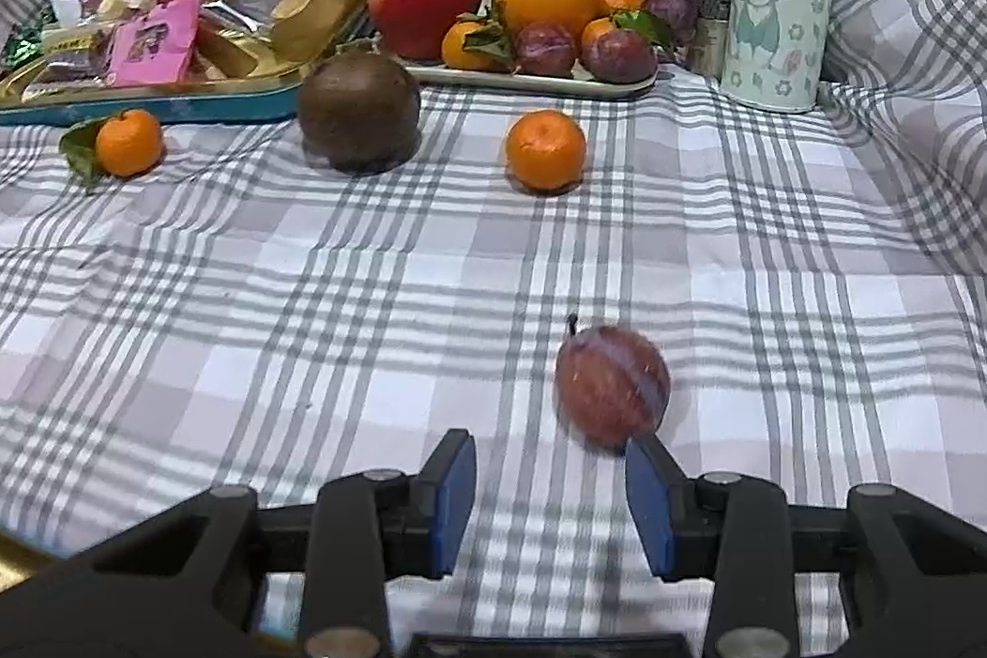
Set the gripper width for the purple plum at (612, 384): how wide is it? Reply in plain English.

40 millimeters, roughly.

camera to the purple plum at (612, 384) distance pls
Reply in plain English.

Around 233 millimeters.

